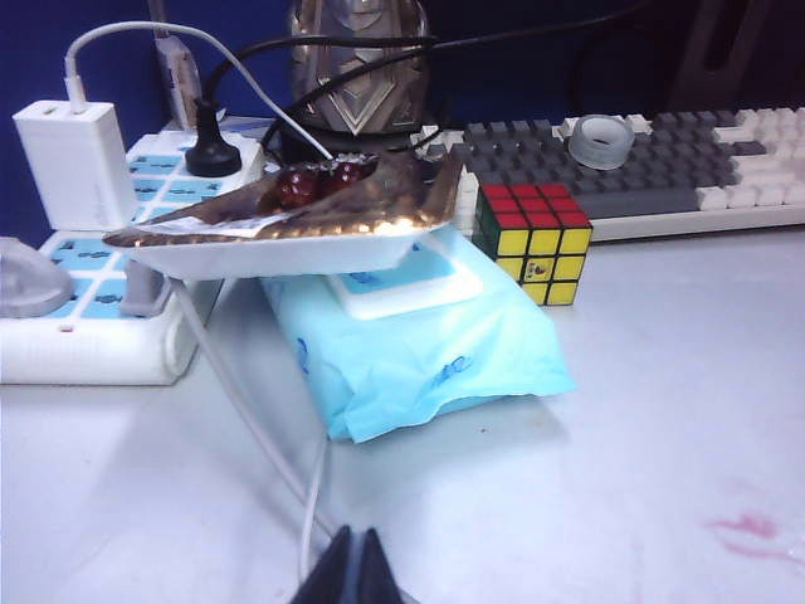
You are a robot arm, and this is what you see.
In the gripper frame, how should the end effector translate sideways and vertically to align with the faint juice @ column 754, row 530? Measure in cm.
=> right: 14.8, down: 11.6
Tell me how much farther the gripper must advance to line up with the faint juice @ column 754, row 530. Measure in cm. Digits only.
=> 9.8
